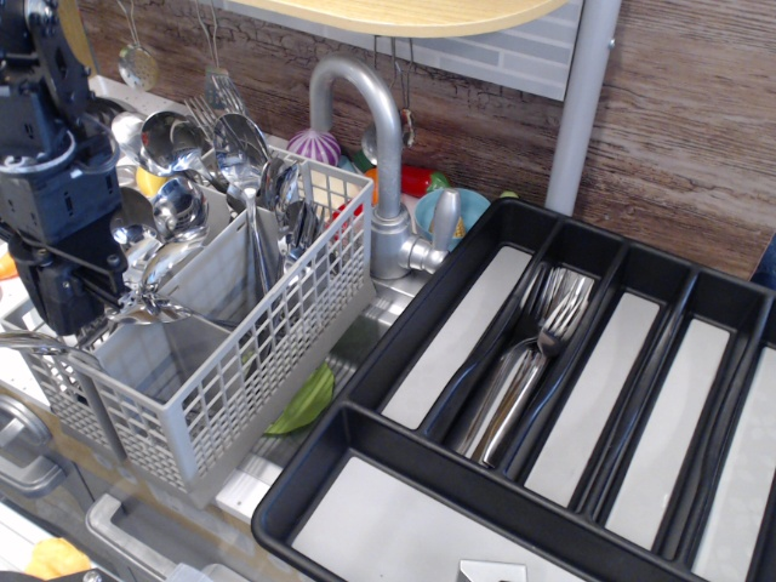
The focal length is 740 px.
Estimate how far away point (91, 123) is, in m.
0.354
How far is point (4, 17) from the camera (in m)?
0.267
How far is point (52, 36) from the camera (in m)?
0.301
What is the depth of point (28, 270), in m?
0.378
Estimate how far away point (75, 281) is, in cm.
36.8
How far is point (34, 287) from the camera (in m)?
0.386
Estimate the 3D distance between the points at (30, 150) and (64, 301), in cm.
8.1
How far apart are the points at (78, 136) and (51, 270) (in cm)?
6.8
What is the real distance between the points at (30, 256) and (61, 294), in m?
0.028
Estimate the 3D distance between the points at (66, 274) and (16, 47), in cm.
11.7
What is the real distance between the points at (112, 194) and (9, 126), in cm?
6.5
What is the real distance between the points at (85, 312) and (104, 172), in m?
0.082
